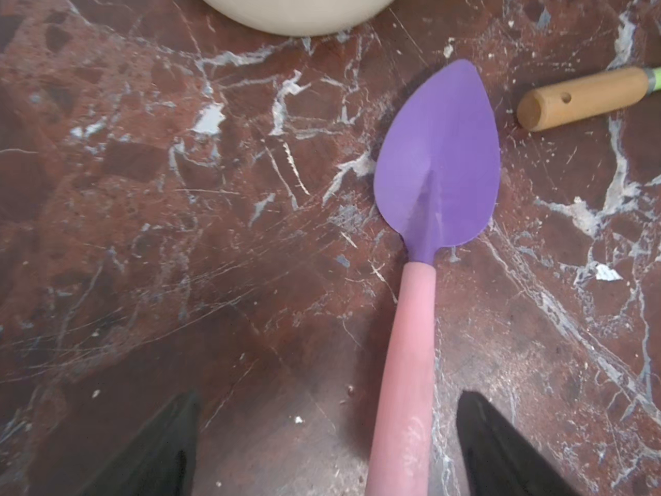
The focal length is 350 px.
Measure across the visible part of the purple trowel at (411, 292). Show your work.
Physical size ≈ 21.4 cm
Edges: (366, 494), (464, 60)
Size in pixels = √((464 − 366)² + (494 − 60)²) = 445 px
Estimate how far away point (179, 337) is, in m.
0.18
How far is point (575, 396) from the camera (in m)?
0.19
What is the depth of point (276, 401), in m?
0.17
